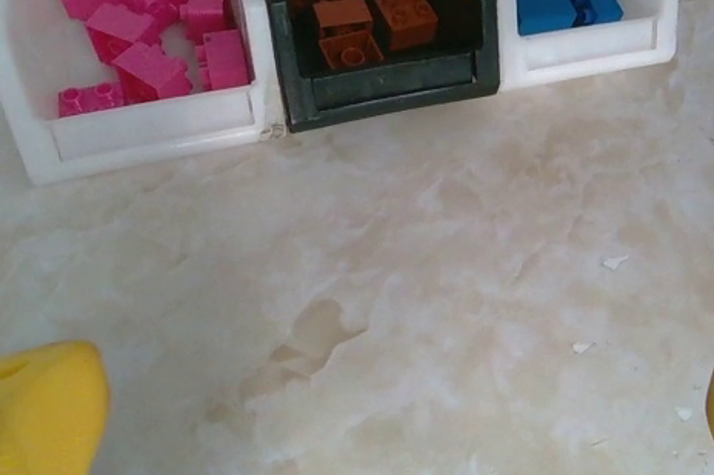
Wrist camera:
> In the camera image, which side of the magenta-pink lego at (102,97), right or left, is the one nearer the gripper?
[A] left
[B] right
B
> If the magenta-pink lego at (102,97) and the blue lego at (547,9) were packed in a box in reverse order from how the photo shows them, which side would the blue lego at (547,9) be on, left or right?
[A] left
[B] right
A
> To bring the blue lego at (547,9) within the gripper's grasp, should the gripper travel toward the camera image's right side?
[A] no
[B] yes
B
